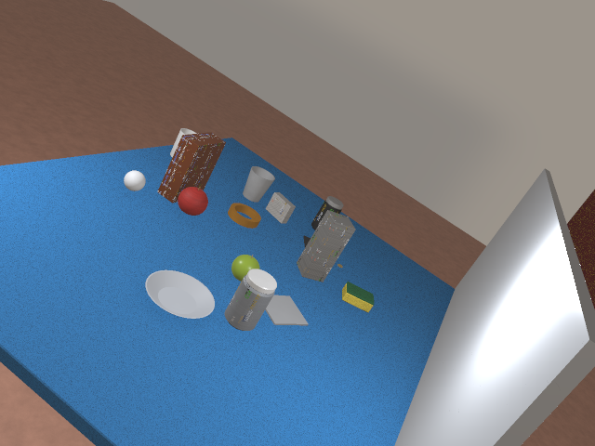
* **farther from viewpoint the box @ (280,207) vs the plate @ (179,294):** The box.
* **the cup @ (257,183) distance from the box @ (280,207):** 0.11 meters.
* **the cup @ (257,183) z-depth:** 1.80 meters.
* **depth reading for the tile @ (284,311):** 1.35 meters.
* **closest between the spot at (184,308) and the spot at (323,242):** The spot at (184,308).
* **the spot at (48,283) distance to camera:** 1.04 meters.
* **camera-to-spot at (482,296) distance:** 1.31 meters.
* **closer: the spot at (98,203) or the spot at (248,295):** The spot at (248,295).
